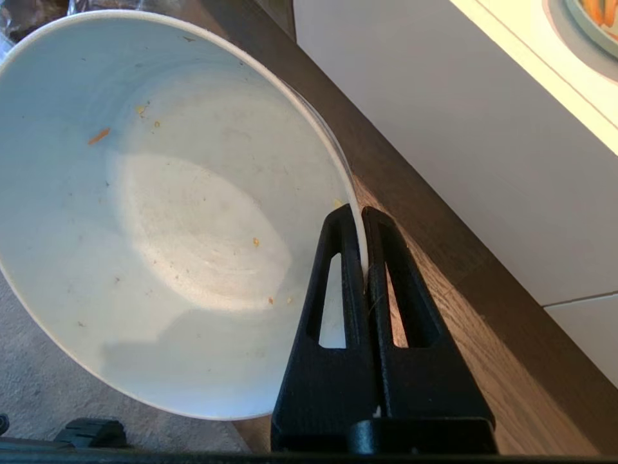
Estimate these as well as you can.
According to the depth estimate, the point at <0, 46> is 49.4 cm from the camera.
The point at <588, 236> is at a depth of 41.3 cm.
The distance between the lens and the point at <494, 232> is 56.6 cm.
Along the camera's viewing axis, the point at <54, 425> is 66.5 cm out.
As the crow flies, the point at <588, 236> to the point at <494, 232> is 15.6 cm.
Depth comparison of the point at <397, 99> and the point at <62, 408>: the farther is the point at <62, 408>.
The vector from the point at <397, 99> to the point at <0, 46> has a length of 48.3 cm.
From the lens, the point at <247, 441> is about 65.1 cm away.
